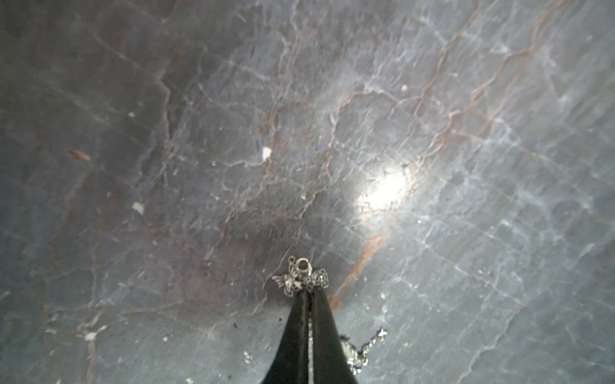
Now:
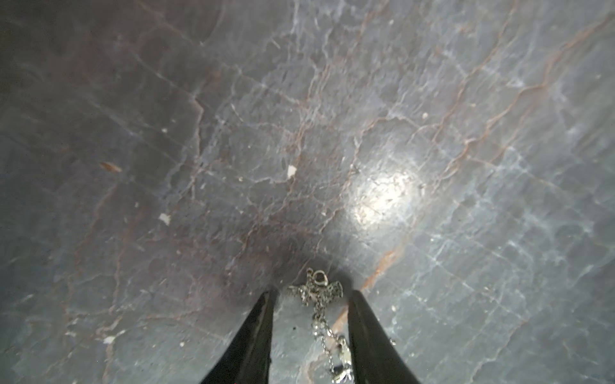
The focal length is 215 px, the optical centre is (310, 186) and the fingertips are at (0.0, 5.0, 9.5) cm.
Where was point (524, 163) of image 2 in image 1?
[513, 135]
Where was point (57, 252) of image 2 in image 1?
[31, 247]
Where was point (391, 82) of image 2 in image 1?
[366, 53]
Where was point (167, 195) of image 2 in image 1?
[139, 182]
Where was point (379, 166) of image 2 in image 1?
[359, 144]
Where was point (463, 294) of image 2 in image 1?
[456, 278]
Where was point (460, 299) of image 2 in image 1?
[453, 283]
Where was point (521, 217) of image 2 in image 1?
[514, 194]
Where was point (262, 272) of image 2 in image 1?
[243, 261]
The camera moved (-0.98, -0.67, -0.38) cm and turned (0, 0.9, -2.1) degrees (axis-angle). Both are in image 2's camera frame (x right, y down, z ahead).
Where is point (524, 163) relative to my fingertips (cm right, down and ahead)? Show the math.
In image 1: (513, 135)
Lens distortion: small, but non-square pixels can throw off triangulation
Estimated depth ~ 8.8 cm
Right of the camera = (x - centre x) * depth / focal length = (524 - 310) * 8.8 / 215 = 8.8 cm
Down from the camera = (y - centre y) * depth / focal length = (163 - 186) * 8.8 / 215 = -0.9 cm
Offset = (right, down, depth) - fingertips = (8.8, -0.9, 8.8) - (0.0, 5.0, 9.5) = (8.8, -5.9, -0.7) cm
Between the fingers? no
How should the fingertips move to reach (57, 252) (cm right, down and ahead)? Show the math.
In image 1: (31, 247)
Lens distortion: small
With the camera's turn undone = (31, 247) rotated by (0, -0.9, 2.1) degrees = (20, 238)
Disparity in x = 20 - 57 = -37 px
Pixels from centre = 20 - 310 = -290 px
Depth = (focal length * move right - pixels from centre * move ahead) / disparity = (215 * (-0.98) - (-290) * (-0.38)) / (-37) = (-210.7 - 110.2) / (-37) = -320.9 / (-37) = 8.7 cm
Right of the camera ~ -10.2 cm
Down from the camera ~ 2.5 cm
Offset = (right, down, depth) - fingertips = (-10.2, 2.5, 8.7) - (0.0, 5.0, 9.5) = (-10.2, -2.5, -0.8) cm
Between the fingers? no
